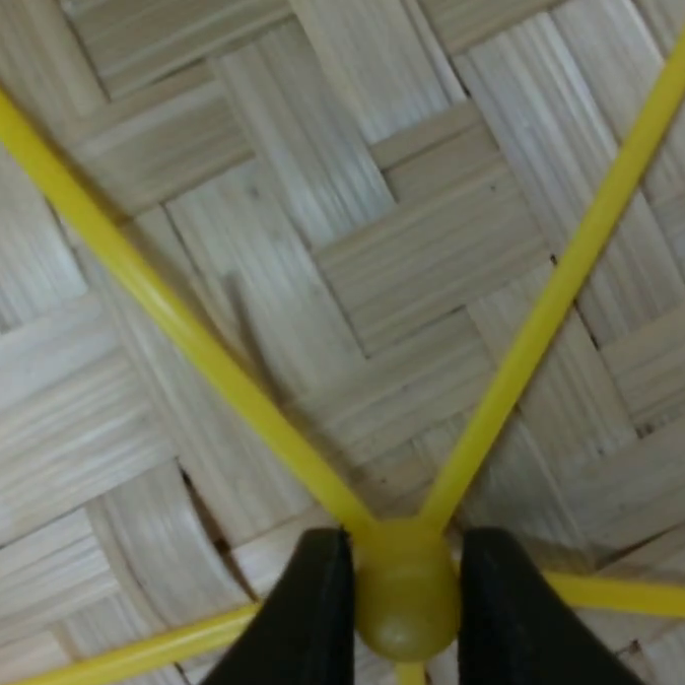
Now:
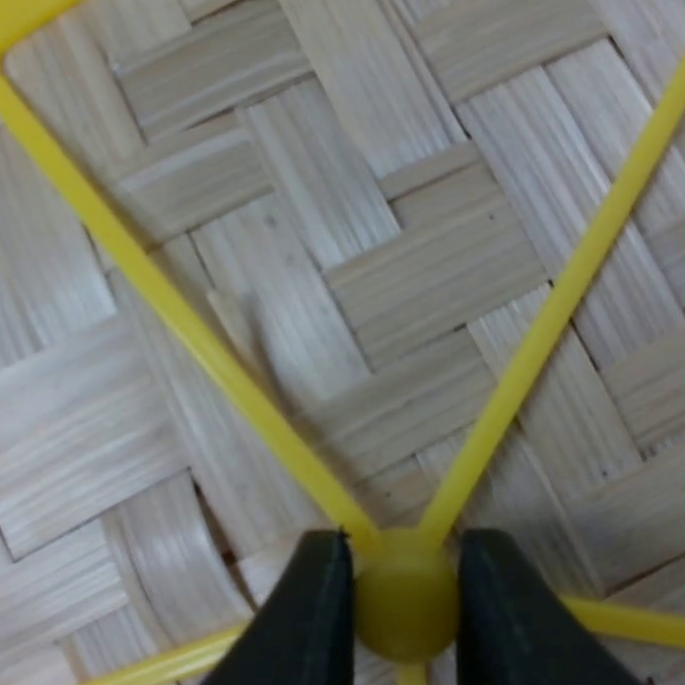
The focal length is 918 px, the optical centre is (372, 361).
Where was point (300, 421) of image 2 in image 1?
moved
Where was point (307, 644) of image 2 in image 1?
on the gripper
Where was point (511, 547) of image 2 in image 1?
on the gripper
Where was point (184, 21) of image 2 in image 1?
out of view
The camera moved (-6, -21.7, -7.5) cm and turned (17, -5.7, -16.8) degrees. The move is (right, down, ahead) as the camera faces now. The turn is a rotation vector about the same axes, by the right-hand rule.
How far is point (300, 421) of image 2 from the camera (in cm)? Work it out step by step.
In image 1: it moved, so can't triangulate
Depth by eye ≈ 13.3 cm
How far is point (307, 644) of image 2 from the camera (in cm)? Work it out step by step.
In image 1: it moves with the camera, so can't triangulate
Depth by eye ≈ 8.7 cm
